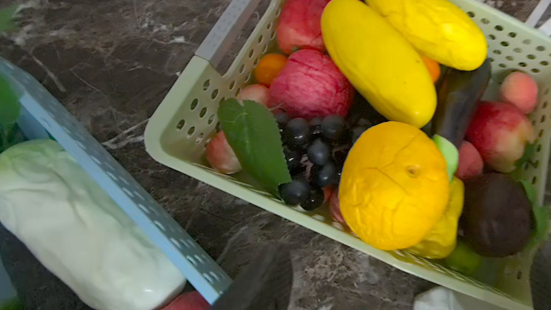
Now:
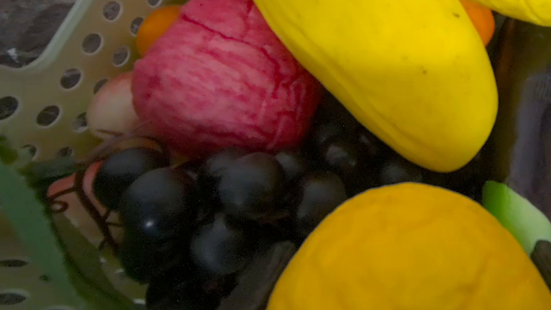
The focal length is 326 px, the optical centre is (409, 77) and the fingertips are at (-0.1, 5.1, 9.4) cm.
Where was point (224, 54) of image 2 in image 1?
[315, 76]
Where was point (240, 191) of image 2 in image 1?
[329, 127]
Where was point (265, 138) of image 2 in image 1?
[331, 114]
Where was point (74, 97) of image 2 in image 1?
[230, 93]
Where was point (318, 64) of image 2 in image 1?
[360, 80]
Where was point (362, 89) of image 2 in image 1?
[379, 89]
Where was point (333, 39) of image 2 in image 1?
[368, 69]
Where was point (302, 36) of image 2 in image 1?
[355, 68]
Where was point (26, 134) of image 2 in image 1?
[215, 108]
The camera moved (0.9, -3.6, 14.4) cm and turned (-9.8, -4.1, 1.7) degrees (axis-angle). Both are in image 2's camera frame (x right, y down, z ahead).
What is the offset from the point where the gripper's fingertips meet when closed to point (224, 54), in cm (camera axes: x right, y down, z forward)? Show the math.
Same point in image 1: (315, 76)
Lens distortion: small
With the camera's turn undone = (315, 76) rotated by (9.8, 4.1, -1.7) degrees = (338, 23)
Shift in x = 338 - 224 = 114 px
Pixels from centre = 338 - 409 = -71 px
Depth = (focal length · move right - pixels from centre · move ahead) / shift = (326 · 0.9 - (-71) · 14.4) / 114 = (293.4 - (-1022.4)) / 114 = 1315.8 / 114 = 11.5 cm
Right of the camera = (x - centre x) · depth / focal length = (224 - 409) · 11.5 / 326 = -6.5 cm
Down from the camera = (y - centre y) · depth / focal length = (54 - 77) · 11.5 / 326 = -0.8 cm
From the fingertips = (right, down, depth) - fingertips = (-6.5, -0.8, 11.5) - (-0.1, 5.1, 9.4) = (-6.4, -5.9, 2.1) cm
Would the fingertips close on that exact spot? no
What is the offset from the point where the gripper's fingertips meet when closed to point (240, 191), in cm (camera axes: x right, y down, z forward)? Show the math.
Same point in image 1: (329, 127)
Lens distortion: small
With the camera's turn undone = (329, 127) rotated by (9.8, 4.1, -1.7) degrees = (355, 72)
Shift in y = 72 - 191 = -119 px
Pixels from centre = 72 - 77 = -5 px
Depth = (focal length · move down - pixels from centre · move ahead) / shift = (326 · (-3.6) - (-5) · 14.4) / (-119) = (-1173.6 - (-72)) / (-119) = -1101.6 / (-119) = 9.3 cm
Right of the camera ≈ -4.8 cm
Down from the camera ≈ 3.0 cm
From the fingertips = (right, down, depth) - fingertips = (-4.8, 3.0, 9.3) - (-0.1, 5.1, 9.4) = (-4.7, -2.1, -0.1) cm
Would the fingertips close on that exact spot? no
